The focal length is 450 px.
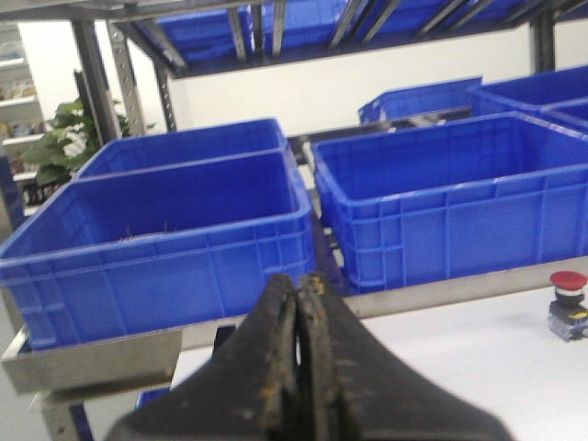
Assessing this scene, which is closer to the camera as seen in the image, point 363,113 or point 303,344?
point 303,344

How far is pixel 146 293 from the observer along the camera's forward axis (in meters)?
0.604

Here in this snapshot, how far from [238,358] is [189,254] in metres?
0.532

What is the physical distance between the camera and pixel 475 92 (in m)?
1.138

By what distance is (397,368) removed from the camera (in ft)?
0.231

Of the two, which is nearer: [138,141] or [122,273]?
[122,273]

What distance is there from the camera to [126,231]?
883 millimetres

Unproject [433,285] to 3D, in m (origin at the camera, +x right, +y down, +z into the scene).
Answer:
(0.198, 0.119, 0.649)

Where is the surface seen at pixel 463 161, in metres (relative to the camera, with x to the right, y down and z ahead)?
(0.331, -0.079, 0.891)

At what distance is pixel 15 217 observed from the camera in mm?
737

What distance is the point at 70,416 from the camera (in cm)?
76.6

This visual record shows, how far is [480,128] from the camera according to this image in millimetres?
865

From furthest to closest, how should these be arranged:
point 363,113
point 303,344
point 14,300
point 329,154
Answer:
point 363,113 > point 329,154 > point 14,300 > point 303,344

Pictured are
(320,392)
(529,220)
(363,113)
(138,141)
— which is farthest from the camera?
(363,113)

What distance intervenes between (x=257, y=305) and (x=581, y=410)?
482 mm

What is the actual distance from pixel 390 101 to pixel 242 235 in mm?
1394

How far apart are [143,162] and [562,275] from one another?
930 mm

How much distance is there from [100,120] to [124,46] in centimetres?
38.0

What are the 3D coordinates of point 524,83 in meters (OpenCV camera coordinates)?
(0.556, -0.287, 1.106)

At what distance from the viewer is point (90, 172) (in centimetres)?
92.5

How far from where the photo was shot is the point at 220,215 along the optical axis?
89.2 cm

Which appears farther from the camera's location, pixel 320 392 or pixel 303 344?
pixel 303 344

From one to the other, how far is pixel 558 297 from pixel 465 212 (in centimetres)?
14.8
